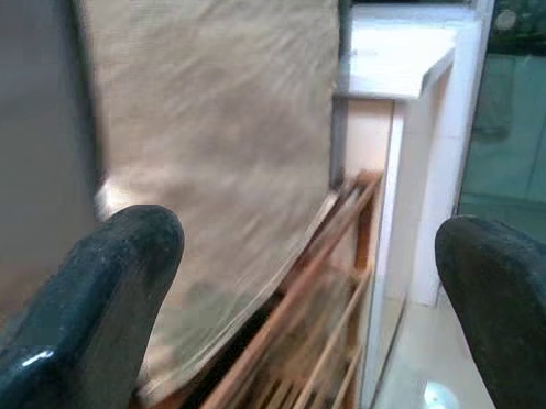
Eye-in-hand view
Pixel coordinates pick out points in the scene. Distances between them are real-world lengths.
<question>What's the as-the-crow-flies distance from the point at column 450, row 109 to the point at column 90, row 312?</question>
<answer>About 116.6 centimeters.</answer>
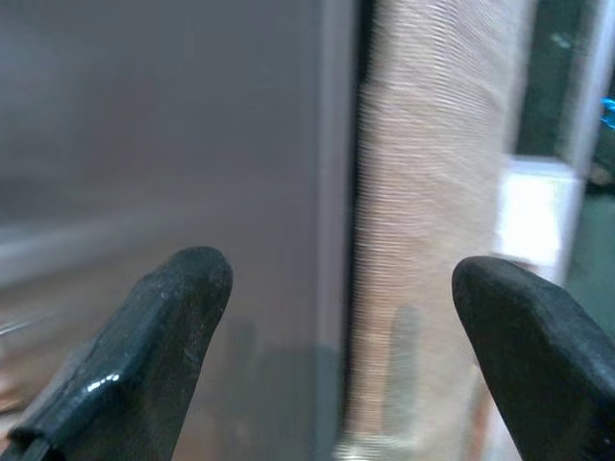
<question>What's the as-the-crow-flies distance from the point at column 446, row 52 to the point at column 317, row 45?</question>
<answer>About 4.7 centimeters.</answer>
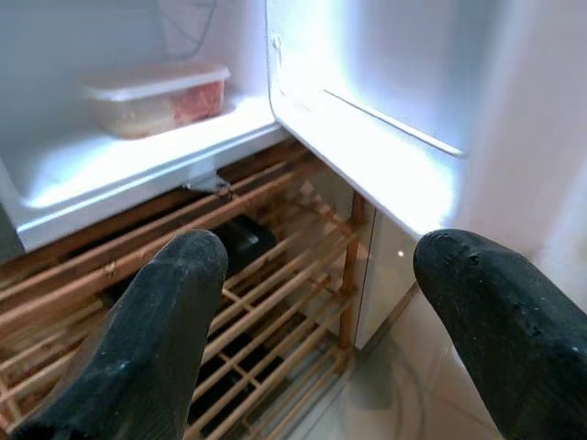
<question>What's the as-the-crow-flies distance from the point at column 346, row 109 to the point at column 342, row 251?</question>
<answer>About 38.2 centimeters.</answer>
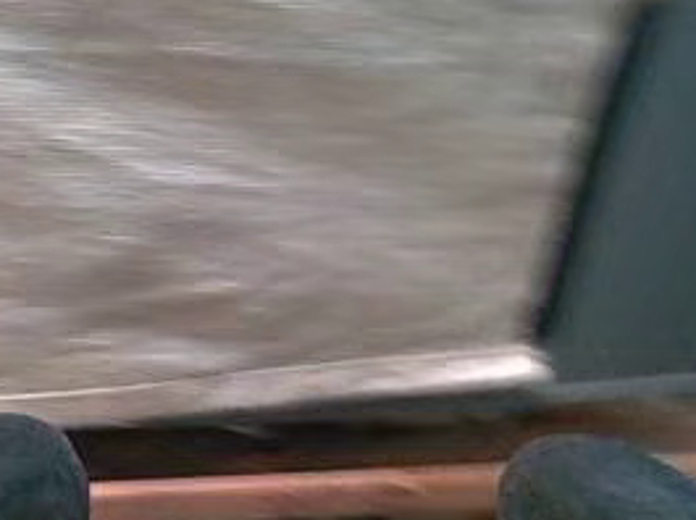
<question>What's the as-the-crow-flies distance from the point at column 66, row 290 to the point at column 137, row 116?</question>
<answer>About 5.4 centimeters.</answer>
